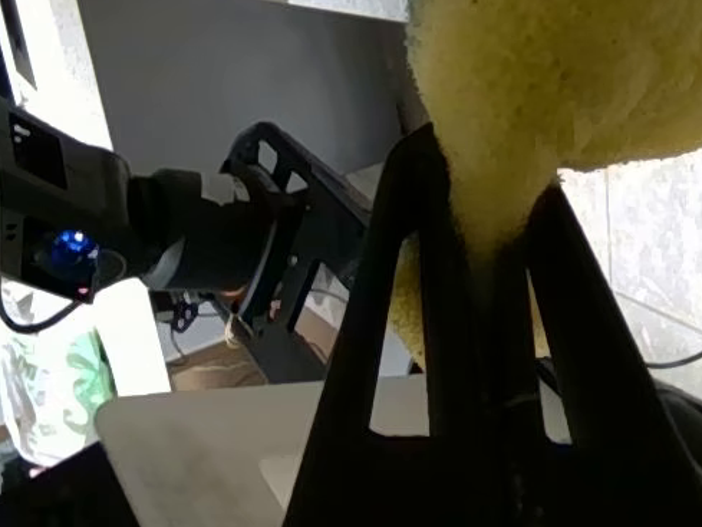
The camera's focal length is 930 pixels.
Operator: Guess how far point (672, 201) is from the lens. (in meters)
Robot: ~1.54m
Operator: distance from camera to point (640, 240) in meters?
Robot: ~1.63m
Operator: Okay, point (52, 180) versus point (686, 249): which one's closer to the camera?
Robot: Point (52, 180)
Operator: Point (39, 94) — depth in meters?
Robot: ~1.44m
